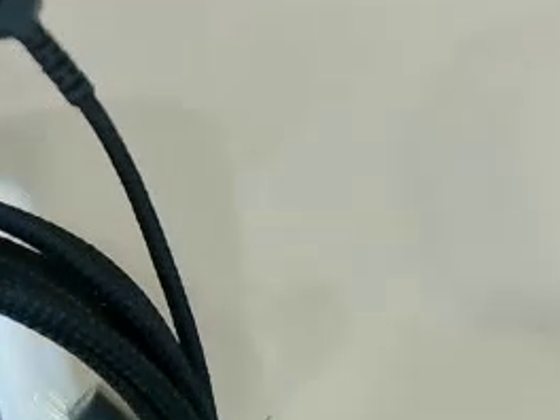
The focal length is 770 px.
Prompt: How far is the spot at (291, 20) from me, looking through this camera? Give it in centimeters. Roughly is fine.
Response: 37

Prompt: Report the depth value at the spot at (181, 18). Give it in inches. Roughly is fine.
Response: 15

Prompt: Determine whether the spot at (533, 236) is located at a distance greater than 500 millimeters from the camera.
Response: no

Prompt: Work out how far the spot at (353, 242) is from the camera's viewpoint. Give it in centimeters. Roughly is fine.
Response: 39

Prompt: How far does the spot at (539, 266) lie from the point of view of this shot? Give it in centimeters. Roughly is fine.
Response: 38

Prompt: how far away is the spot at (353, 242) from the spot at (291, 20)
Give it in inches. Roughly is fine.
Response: 5

